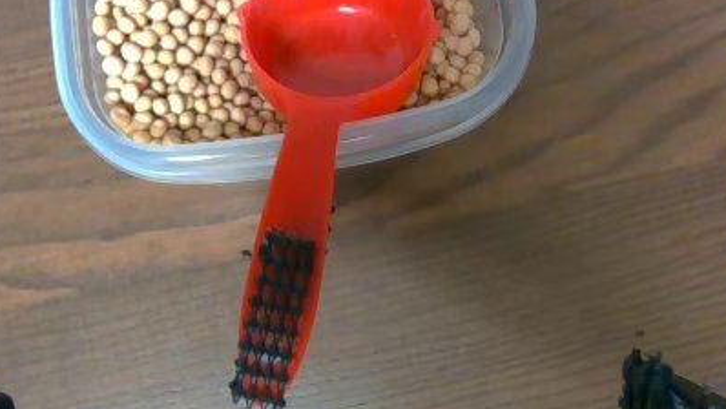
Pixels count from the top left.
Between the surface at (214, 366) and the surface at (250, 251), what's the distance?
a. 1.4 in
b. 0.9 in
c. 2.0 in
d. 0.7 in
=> c
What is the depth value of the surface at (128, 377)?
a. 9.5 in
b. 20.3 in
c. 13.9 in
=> a
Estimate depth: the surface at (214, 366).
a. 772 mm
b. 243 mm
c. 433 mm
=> b
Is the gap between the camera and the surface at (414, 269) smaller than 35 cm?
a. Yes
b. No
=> a
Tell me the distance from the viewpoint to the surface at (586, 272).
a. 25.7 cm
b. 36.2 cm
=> a
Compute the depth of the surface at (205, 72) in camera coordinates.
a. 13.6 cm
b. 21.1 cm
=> b
